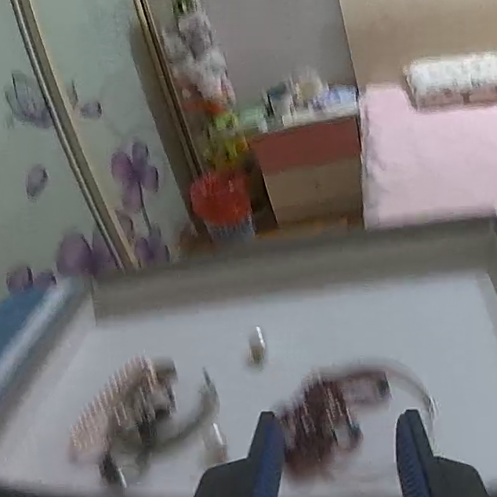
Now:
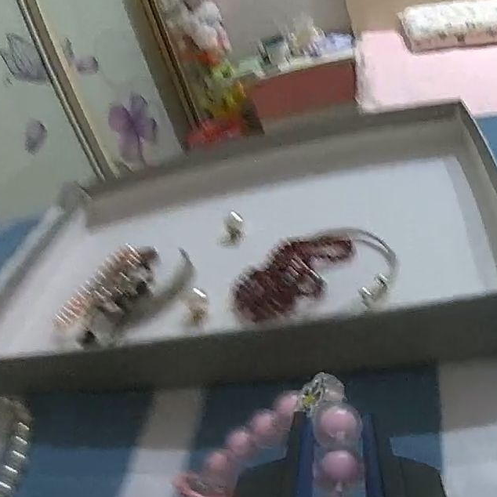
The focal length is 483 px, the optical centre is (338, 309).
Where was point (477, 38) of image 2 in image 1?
[482, 96]
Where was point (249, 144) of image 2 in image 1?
[267, 240]
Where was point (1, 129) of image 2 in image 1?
[2, 173]
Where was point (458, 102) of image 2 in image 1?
[492, 215]
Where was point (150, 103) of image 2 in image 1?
[152, 151]
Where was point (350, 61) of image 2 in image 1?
[354, 117]
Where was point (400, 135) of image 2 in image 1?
[430, 247]
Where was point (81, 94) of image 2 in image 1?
[84, 139]
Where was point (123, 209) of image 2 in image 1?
[135, 305]
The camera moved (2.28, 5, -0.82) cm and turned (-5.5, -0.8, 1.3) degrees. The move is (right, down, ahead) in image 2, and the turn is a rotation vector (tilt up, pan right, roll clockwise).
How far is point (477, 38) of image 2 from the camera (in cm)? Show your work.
Match in image 1: (482, 96)
Lens distortion: too large to triangulate
Depth ≈ 149.7 cm
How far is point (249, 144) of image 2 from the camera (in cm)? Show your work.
Match in image 1: (267, 240)
Lens distortion: too large to triangulate
Depth ≈ 34.7 cm
